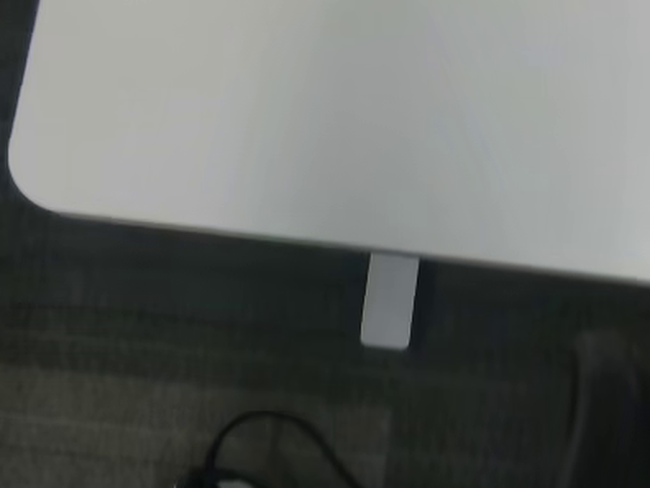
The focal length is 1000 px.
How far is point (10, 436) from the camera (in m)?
1.41
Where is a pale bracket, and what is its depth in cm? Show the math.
Pixel: (388, 298)
Edge pixels: (365, 299), (414, 305)
Apparent size = sqrt((414 - 365)^2 + (305 - 299)^2) = 49 px
True size: about 6.8 cm
Depth = focal length * true size / apparent size = 1000 * 6.8 / 49 = 138.8 cm
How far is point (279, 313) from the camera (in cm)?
142.5
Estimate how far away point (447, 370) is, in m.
1.39
